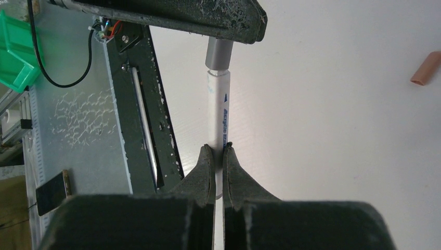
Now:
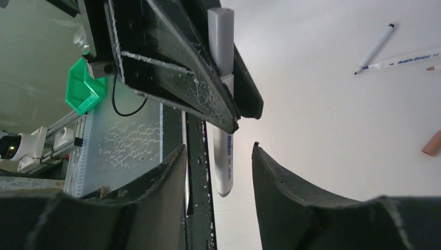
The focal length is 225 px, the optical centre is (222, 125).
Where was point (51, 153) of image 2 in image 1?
[1, 140]
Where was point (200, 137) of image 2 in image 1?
[158, 99]
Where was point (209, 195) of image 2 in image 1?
[178, 162]
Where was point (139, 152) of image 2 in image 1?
[95, 126]
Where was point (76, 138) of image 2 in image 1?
[22, 120]
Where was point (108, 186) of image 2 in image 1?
[71, 168]
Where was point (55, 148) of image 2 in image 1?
[3, 134]
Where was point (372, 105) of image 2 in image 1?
[352, 32]
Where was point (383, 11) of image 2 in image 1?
out of view
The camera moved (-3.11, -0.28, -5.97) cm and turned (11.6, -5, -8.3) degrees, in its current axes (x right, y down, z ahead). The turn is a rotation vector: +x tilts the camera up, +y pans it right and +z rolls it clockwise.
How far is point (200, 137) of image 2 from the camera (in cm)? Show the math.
Match in image 1: (158, 99)
Lens distortion: small
Without the rotation = (158, 99) rotated by (-11.6, 5, 8.3) degrees = (180, 137)
Shift in x = 180 − 200 = -20 px
Pixels from centre = 180 − 222 = -42 px
Depth = (focal length × move right − pixels from centre × move ahead) ÷ shift = (225 × (-3.11) − (-42) × (-5.97)) ÷ (-20) = (-699.75 − 250.74) ÷ (-20) = -950.49 ÷ (-20) = 47.5 cm
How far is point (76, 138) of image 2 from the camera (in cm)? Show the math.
Match in image 1: (22, 120)
Lens distortion: small
Without the rotation = (22, 120) rotated by (-11.6, 5, 8.3) degrees = (53, 139)
Shift in x = 53 − 76 = -23 px
Pixels from centre = 53 − 222 = -169 px
Depth = (focal length × move right − pixels from centre × move ahead) ÷ shift = (225 × (-3.11) − (-169) × (-5.97)) ÷ (-23) = (-699.75 − 1008.93) ÷ (-23) = -1708.68 ÷ (-23) = 74.3 cm
